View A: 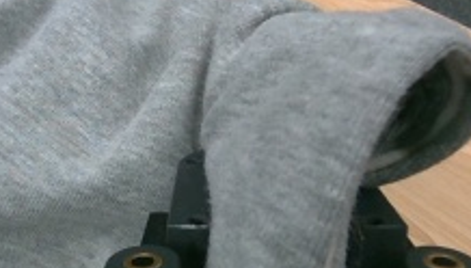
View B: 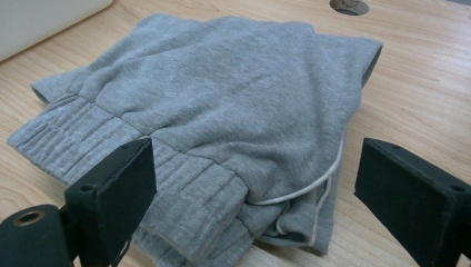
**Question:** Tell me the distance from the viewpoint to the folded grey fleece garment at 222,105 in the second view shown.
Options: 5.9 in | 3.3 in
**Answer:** 5.9 in

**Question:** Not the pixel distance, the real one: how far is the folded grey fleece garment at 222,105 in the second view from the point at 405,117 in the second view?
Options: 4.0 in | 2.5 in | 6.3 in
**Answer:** 6.3 in

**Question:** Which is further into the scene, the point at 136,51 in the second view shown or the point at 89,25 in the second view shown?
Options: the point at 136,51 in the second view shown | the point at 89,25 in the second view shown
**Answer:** the point at 89,25 in the second view shown

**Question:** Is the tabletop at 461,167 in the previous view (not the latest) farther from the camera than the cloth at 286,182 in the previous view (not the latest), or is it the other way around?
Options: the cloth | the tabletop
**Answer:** the tabletop

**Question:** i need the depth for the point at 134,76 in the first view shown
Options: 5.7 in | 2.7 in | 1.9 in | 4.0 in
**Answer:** 5.7 in

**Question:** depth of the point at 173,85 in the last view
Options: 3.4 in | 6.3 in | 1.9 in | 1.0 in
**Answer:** 6.3 in

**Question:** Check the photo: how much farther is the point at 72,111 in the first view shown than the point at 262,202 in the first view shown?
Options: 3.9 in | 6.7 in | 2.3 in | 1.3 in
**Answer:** 2.3 in

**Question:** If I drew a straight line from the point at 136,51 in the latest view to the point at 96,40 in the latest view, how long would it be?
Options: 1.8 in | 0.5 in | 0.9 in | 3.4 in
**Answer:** 3.4 in

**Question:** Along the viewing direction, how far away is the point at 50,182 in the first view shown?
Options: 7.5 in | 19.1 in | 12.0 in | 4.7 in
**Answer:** 4.7 in

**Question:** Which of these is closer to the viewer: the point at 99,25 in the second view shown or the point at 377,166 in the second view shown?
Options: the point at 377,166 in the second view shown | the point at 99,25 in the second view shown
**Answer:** the point at 377,166 in the second view shown

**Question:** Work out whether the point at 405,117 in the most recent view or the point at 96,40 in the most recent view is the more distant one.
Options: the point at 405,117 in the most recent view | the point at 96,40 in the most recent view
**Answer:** the point at 96,40 in the most recent view

